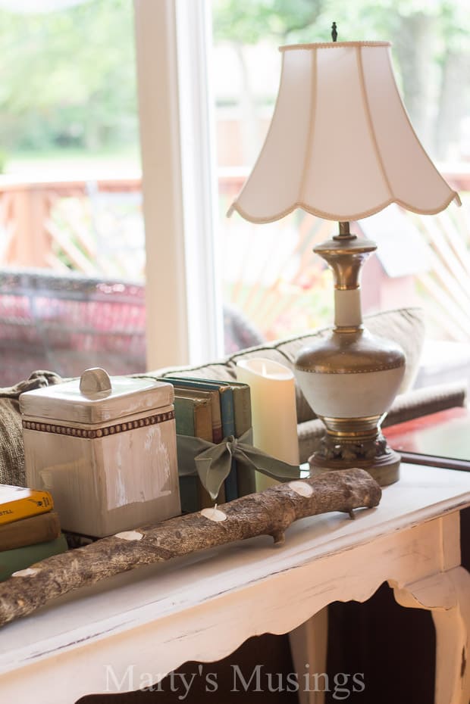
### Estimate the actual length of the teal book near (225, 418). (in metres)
0.18

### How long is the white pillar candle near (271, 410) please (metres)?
0.19

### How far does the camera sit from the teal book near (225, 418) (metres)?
2.20

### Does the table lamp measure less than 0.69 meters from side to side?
Yes

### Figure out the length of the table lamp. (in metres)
0.67

